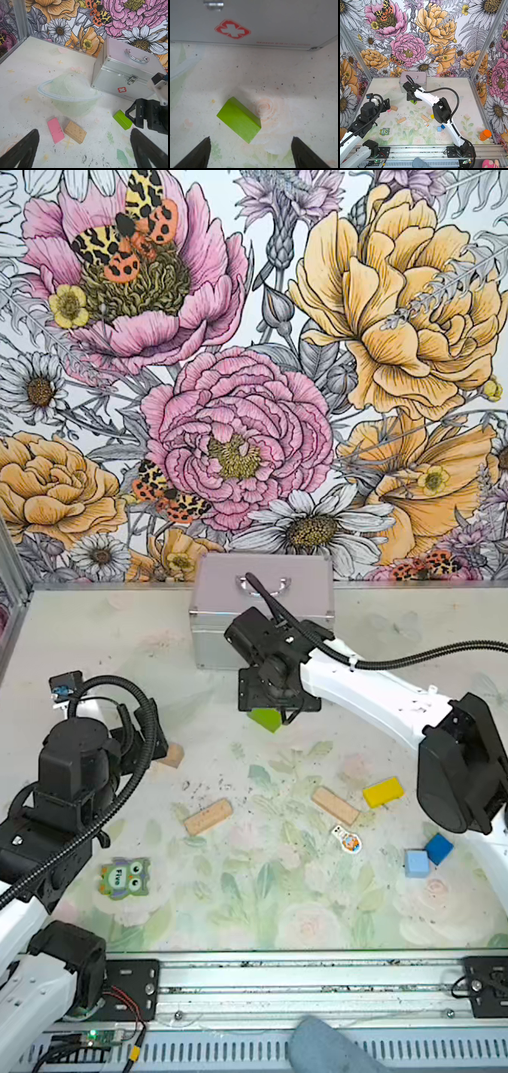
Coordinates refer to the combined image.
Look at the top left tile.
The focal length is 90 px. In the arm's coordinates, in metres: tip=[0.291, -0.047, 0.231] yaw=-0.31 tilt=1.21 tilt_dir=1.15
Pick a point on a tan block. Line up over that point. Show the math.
Tan block: pixel (75, 131)
Where the gripper would land: (61, 158)
Offset right in the image: about 0.026 m
Offset up in the image: about 0.056 m
Image right, in the arm's axes = (cos(yaw), sin(yaw)) = (cos(-0.31), sin(-0.31)) = (0.952, -0.305)
Image up, in the arm's axes = (-sin(yaw), cos(yaw)) = (0.305, 0.952)
Move = offset right * image right + offset up * image up = 0.026 * (0.952, -0.305) + 0.056 * (0.305, 0.952) = (0.042, 0.045) m
Goal = tip + move = (0.291, -0.047) + (0.042, 0.045) = (0.333, -0.002) m
Distance to move = sqrt(0.042^2 + 0.045^2) = 0.062 m
Lined up already (within 0.02 m)? 0.062 >= 0.02, so no
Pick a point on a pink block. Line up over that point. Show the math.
Pink block: pixel (55, 129)
Where the gripper would land: (61, 158)
Offset right in the image: about -0.028 m
Offset up in the image: about 0.059 m
Image right, in the arm's axes = (cos(yaw), sin(yaw)) = (cos(-0.31), sin(-0.31)) = (0.952, -0.305)
Image up, in the arm's axes = (-sin(yaw), cos(yaw)) = (0.305, 0.952)
Move = offset right * image right + offset up * image up = -0.028 * (0.952, -0.305) + 0.059 * (0.305, 0.952) = (-0.009, 0.065) m
Goal = tip + move = (0.291, -0.047) + (-0.009, 0.065) = (0.282, 0.018) m
Distance to move = sqrt((-0.009)^2 + 0.065^2) = 0.066 m
Lined up already (within 0.02 m)? 0.066 >= 0.02, so no
